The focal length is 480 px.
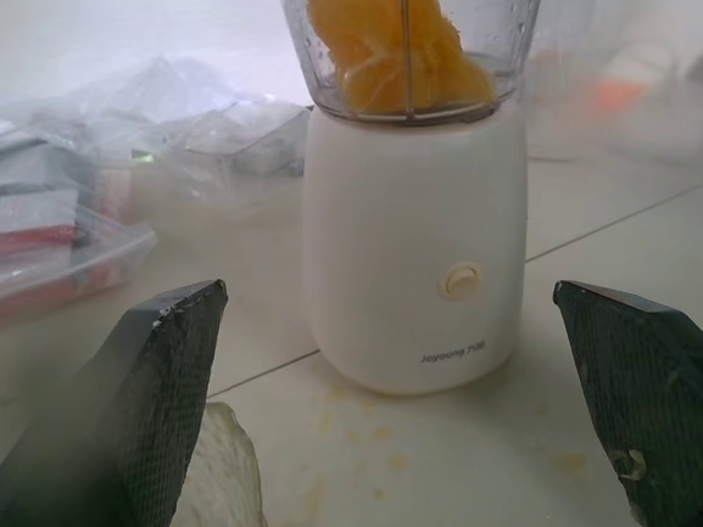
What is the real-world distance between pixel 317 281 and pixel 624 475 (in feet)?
0.619

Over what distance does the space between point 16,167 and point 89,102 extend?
0.103 m

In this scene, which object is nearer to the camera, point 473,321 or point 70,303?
point 473,321

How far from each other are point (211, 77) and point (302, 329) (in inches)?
14.09

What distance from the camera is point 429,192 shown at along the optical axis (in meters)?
0.204

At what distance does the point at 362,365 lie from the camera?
0.253 metres

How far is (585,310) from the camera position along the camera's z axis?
9.0cm

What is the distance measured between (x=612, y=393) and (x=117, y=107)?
499 millimetres

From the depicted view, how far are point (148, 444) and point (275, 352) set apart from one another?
23.1cm

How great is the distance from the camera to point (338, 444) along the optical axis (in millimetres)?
237

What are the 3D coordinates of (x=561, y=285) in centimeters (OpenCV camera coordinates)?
(4.2, 0.4, 9.7)

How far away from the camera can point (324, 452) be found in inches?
9.22

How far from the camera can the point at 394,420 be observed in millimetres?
249

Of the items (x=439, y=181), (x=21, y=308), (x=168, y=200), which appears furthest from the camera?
(x=168, y=200)

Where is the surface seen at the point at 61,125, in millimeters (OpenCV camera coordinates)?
(-268, -128, 435)

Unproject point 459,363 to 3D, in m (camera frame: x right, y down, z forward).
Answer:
(0.055, 0.052, 0.249)

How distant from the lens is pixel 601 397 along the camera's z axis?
8.5 cm

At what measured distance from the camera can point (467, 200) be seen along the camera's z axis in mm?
208

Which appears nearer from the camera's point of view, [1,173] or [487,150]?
[487,150]

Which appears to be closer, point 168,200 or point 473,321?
point 473,321

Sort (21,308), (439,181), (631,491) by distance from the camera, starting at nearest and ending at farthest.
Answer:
(631,491)
(439,181)
(21,308)

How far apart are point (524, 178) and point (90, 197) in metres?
0.335

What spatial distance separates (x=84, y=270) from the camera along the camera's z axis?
0.325 meters
